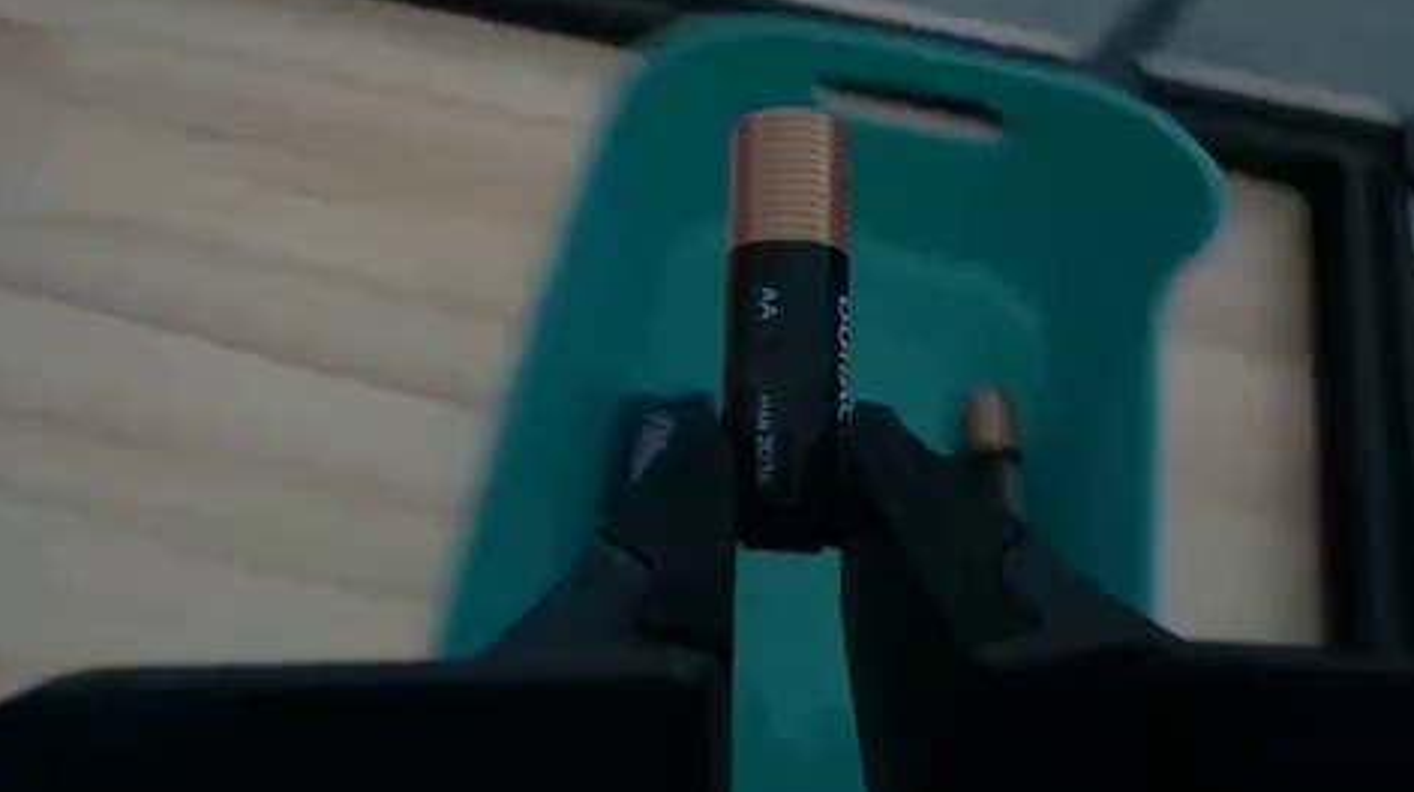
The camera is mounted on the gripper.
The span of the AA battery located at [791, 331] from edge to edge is 1.4 cm.
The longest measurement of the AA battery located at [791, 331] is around 4.8 cm.
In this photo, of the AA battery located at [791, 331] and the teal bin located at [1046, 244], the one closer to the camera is the AA battery.
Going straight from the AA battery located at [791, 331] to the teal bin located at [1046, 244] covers 18.9 cm.
